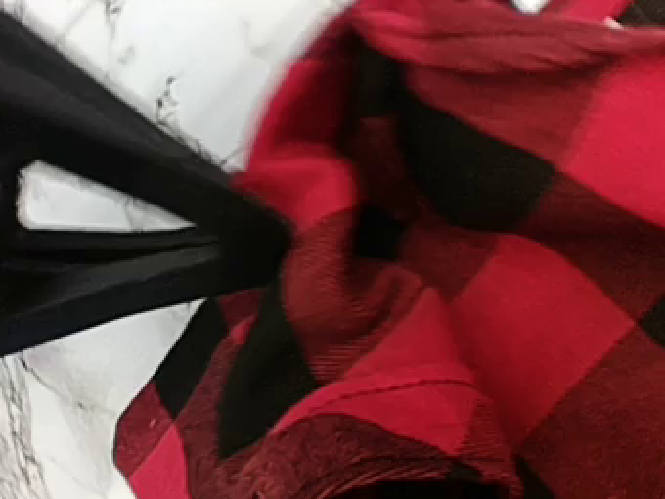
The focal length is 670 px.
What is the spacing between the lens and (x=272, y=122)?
0.431 feet

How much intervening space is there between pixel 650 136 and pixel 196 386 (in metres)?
0.134

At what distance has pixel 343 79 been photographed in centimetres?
12.9

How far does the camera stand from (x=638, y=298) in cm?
13.3

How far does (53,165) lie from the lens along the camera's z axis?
10.9cm

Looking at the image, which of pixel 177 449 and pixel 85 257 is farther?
pixel 177 449

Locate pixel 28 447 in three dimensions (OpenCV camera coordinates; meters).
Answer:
(-0.118, 0.080, 0.241)

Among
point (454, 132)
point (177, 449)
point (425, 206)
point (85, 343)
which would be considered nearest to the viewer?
point (454, 132)

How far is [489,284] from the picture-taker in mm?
151

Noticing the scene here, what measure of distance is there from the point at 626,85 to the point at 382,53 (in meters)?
0.045

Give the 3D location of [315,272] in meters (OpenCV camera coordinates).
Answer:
(-0.003, 0.005, 0.133)

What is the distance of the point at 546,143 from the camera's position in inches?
4.60

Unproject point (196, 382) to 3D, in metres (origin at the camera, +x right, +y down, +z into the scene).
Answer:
(-0.038, 0.038, 0.185)

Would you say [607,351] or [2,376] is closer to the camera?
[607,351]

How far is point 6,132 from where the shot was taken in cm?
10.1

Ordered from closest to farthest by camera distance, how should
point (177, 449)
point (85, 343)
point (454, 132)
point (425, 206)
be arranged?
point (454, 132) < point (425, 206) < point (177, 449) < point (85, 343)

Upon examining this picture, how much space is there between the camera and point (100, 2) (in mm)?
302

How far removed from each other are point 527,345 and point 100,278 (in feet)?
0.302

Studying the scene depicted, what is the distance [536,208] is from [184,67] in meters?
0.181

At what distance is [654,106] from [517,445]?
77 millimetres

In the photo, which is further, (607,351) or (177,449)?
(177,449)

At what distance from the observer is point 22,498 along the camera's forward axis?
235mm

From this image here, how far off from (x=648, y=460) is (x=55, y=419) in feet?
0.675
